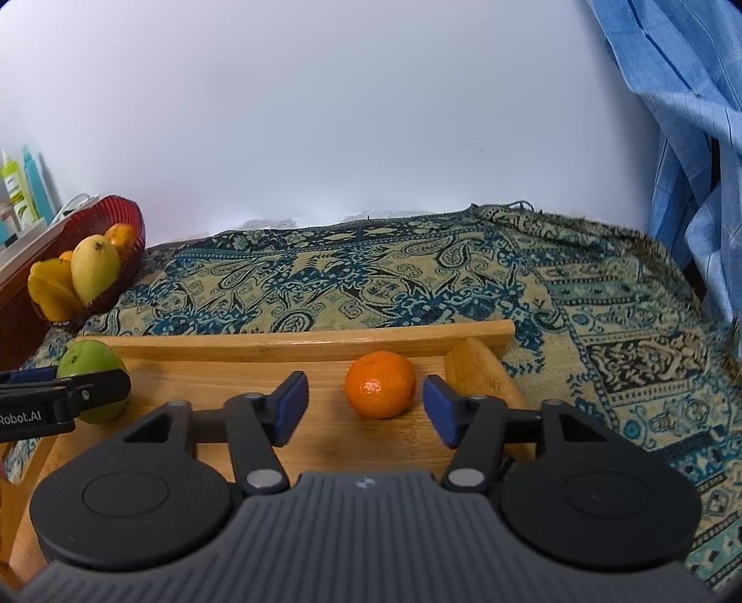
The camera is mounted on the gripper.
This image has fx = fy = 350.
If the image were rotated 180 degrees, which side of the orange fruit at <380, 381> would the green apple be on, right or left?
right
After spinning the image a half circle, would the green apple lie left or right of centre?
right
